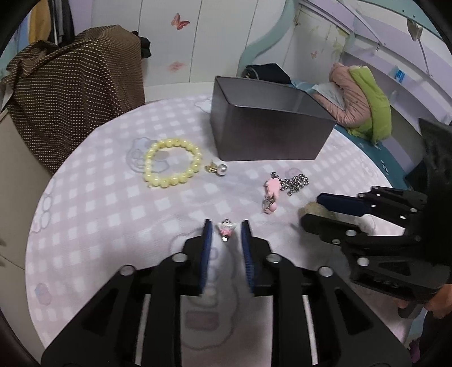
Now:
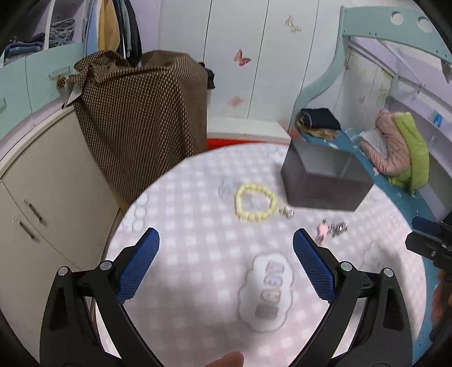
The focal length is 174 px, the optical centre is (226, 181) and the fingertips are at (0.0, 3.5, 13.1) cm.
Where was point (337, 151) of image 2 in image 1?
[281, 86]
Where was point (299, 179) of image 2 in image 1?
[225, 119]
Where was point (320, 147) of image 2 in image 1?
[254, 81]
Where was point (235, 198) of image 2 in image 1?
[144, 160]
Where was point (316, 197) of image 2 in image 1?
[256, 142]
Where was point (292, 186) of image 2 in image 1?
[220, 132]
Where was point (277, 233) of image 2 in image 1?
[203, 200]
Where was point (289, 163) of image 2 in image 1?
[215, 103]
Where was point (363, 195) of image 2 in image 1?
[325, 136]
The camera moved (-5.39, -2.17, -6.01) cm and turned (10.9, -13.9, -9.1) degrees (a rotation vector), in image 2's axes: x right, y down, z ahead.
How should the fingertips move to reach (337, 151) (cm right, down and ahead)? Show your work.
In image 1: (281, 86)
Lens distortion: too large to triangulate
Estimated depth ≈ 27.2 cm
Right of the camera ≈ 20.6 cm
Down from the camera ≈ -5.7 cm
Offset = (right, down, depth) - fingertips = (20.6, -5.7, 27.2) - (0.0, 3.5, 13.1) = (20.6, -9.2, 14.1) cm
Is that point where the fingertips would close? no
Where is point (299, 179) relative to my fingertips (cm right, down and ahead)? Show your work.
In image 1: (225, 119)
Lens distortion: too large to triangulate
Estimated depth ≈ 22.1 cm
Right of the camera ≈ 9.8 cm
Down from the camera ≈ -0.3 cm
Offset = (right, down, depth) - fingertips = (9.8, -0.3, 22.1) - (0.0, 3.5, 13.1) = (9.8, -3.8, 9.0) cm
Is that point where the fingertips would close? no
